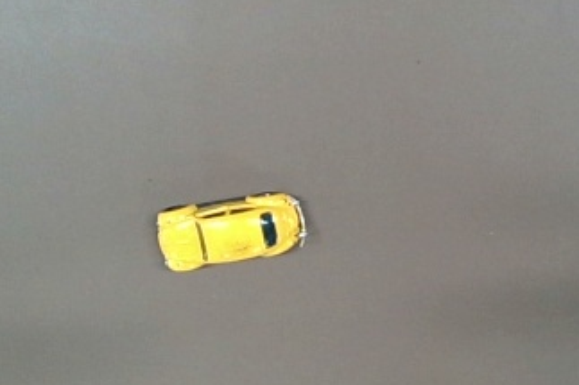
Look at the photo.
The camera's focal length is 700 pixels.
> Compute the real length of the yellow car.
~10.7cm.
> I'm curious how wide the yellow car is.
~4.3cm.
